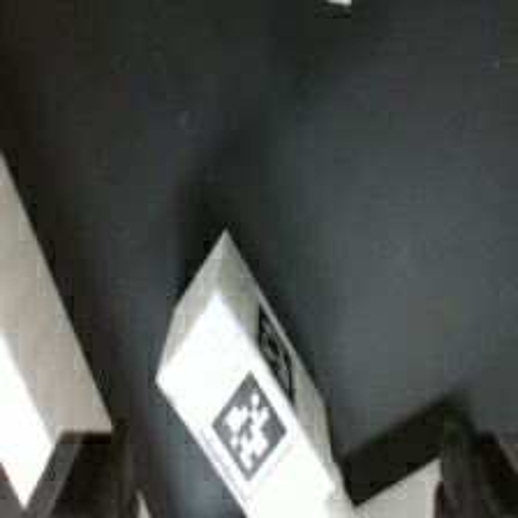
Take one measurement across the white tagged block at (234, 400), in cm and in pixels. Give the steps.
True size: about 4.7 cm
Edges: (188, 427), (299, 364)
Size in pixels = sqrt((299 - 188)^2 + (427 - 364)^2) = 128 px
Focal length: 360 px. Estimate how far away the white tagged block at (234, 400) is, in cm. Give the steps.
Depth = focal length * true size / size in pixels = 360 * 4.7 / 128 = 13.2 cm
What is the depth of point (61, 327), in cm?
14.7
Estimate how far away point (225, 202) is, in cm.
14.2
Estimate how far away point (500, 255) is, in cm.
14.8
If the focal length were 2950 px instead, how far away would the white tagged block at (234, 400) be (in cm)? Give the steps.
Depth = focal length * true size / size in pixels = 2950 * 4.7 / 128 = 108.3 cm
